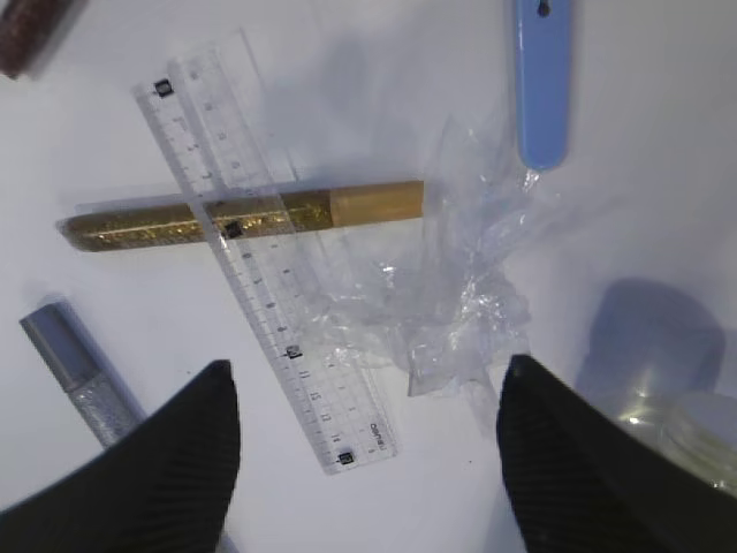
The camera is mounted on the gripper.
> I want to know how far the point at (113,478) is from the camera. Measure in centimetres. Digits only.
7.5
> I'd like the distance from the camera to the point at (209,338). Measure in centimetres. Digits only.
21.7
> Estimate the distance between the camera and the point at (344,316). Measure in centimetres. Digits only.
20.7
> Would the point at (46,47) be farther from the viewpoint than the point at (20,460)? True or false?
false
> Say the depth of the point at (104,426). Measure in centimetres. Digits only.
21.6
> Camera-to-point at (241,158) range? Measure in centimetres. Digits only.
20.2
